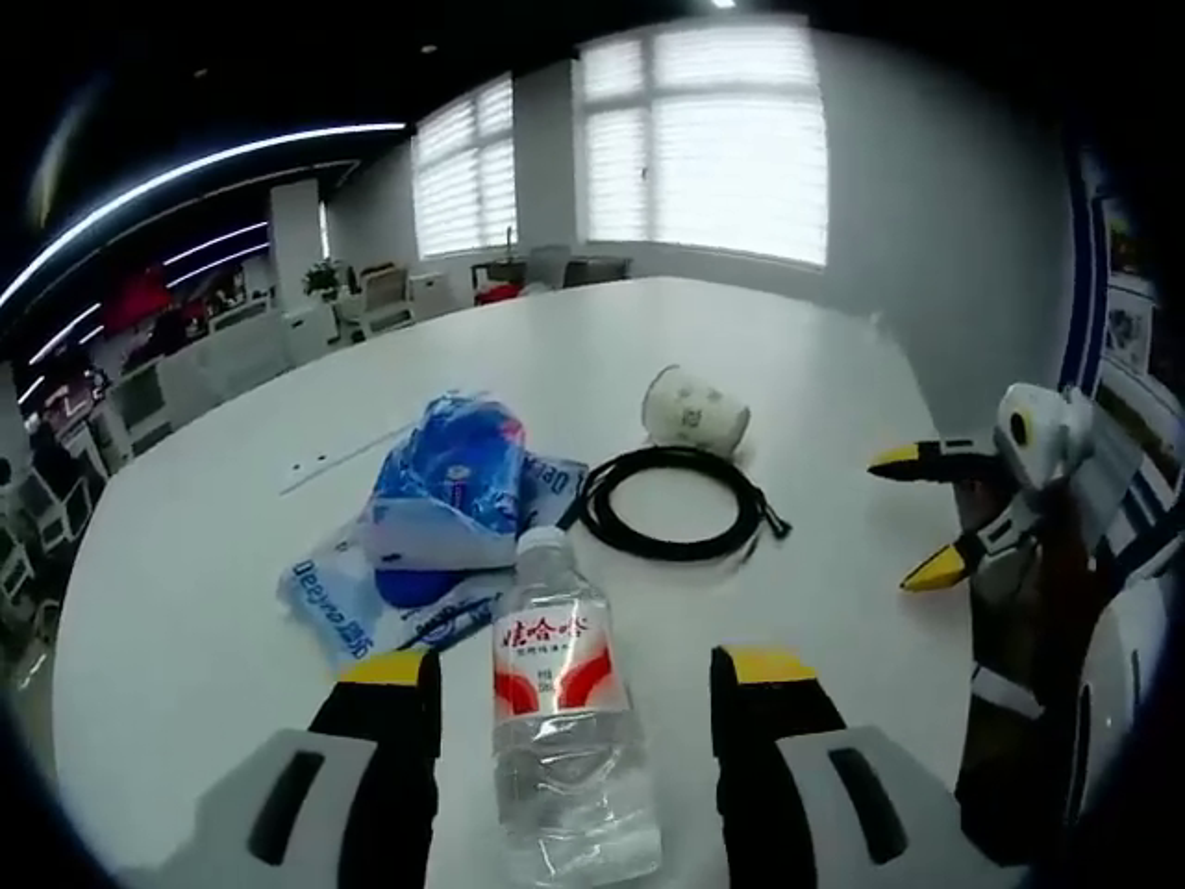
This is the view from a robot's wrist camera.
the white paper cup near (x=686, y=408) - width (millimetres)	60
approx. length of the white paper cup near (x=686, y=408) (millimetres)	93
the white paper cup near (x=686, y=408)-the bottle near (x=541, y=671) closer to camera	bottle
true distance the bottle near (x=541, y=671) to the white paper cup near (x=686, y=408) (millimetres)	260
